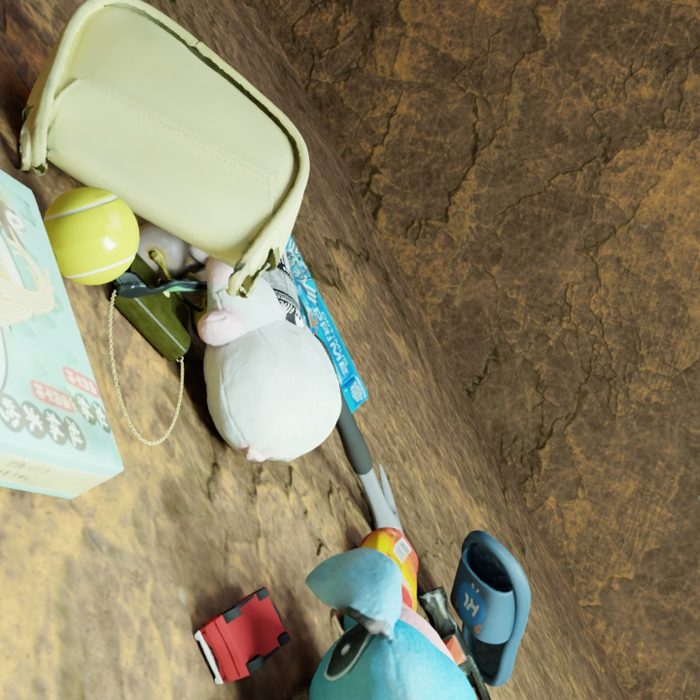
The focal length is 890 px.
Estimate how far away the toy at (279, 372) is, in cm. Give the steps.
Opposite edges: (226, 264), (253, 462)
Real size parallel to the image plane ≈ 16.3 cm
Size in pixels = √((253 - 226)² + (462 - 264)²) = 200 px
Depth = focal length × real size / size in pixels = 890 × 16.3 / 200 = 72.5 cm
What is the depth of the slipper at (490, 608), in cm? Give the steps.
Opposite edges: (473, 531), (501, 685)
Real size parallel to the image plane ≈ 17.5 cm
Size in pixels = √((501 - 473)² + (685 - 531)²) = 157 px
Depth = focal length × real size / size in pixels = 890 × 17.5 / 157 = 99.2 cm
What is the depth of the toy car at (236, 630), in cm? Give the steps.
Opposite edges: (204, 657), (280, 619)
Real size parallel to the image plane ≈ 5.4 cm
Size in pixels = √((280 - 204)² + (657 - 619)²) = 85 px
Depth = focal length × real size / size in pixels = 890 × 5.4 / 85 = 56.5 cm
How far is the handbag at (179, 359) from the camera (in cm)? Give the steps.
Opposite edges: (117, 289), (134, 438)
Real size parallel to the image plane ≈ 10.9 cm
Size in pixels = √((134 - 117)² + (438 - 289)²) = 150 px
Depth = focal length × real size / size in pixels = 890 × 10.9 / 150 = 64.7 cm
